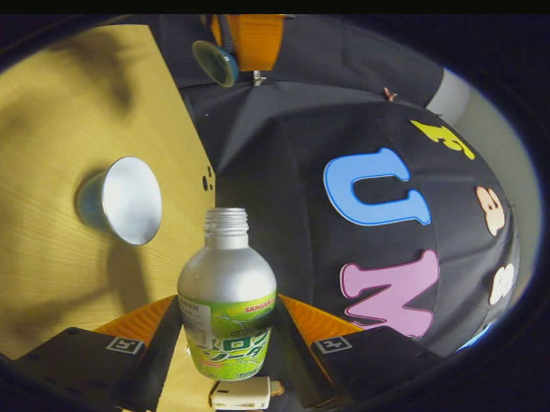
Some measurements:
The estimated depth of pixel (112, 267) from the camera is 13.0 cm.
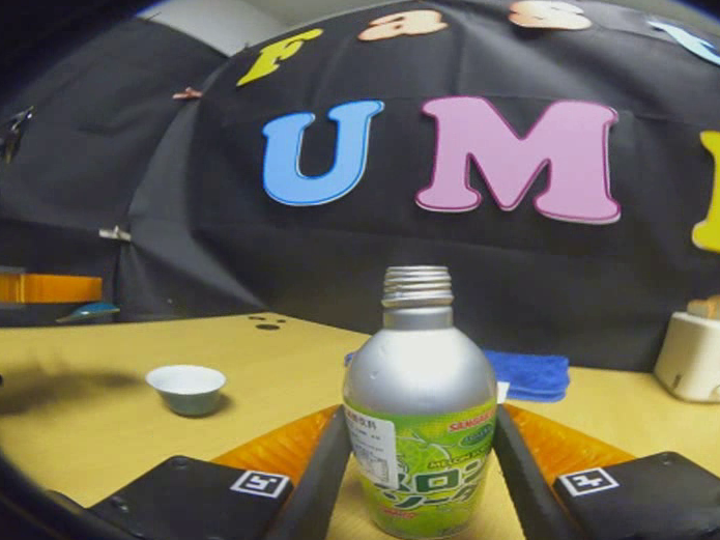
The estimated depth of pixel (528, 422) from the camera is 10.4 cm.
